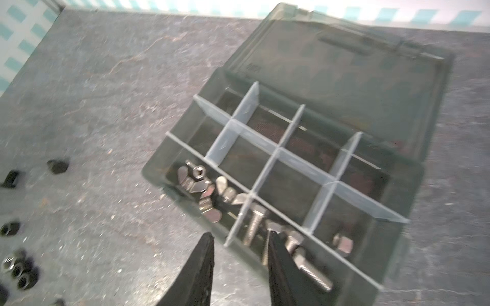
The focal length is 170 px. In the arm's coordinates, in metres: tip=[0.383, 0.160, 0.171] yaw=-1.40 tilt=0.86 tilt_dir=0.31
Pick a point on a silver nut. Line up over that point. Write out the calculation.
Silver nut: pixel (342, 243)
Going straight down, the gripper lands at: (256, 229)
Error right in the picture ≈ 0.100 m
Error up in the picture ≈ -0.014 m
Picture right, in the arm's axes = (cos(yaw), sin(yaw)) = (cos(-1.40), sin(-1.40)) = (0.170, -0.985)
Picture up, in the arm's axes = (-sin(yaw), cos(yaw)) = (0.985, 0.170)
Move = error right × picture right + error up × picture up = 0.100 × (0.170, -0.985) + (-0.014) × (0.985, 0.170) = (0.003, -0.101) m
Goal = tip + move = (0.383, 0.160) + (0.003, -0.101) = (0.386, 0.059) m
Length of the move = √(0.003² + (-0.101)²) = 0.101 m
Lined up before the move (within 0.02 m)? 0.101 ≥ 0.02, so no
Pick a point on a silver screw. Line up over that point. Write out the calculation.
Silver screw: pixel (305, 267)
Going straight down, the gripper lands at: (256, 229)
Error right in the picture ≈ 0.055 m
Error up in the picture ≈ -0.038 m
Picture right, in the arm's axes = (cos(yaw), sin(yaw)) = (cos(-1.40), sin(-1.40)) = (0.170, -0.985)
Picture up, in the arm's axes = (-sin(yaw), cos(yaw)) = (0.985, 0.170)
Move = error right × picture right + error up × picture up = 0.055 × (0.170, -0.985) + (-0.038) × (0.985, 0.170) = (-0.028, -0.061) m
Goal = tip + move = (0.383, 0.160) + (-0.028, -0.061) = (0.355, 0.099) m
Length of the move = √((-0.028)² + (-0.061)²) = 0.067 m
Lined up before the move (within 0.02 m)? 0.067 ≥ 0.02, so no
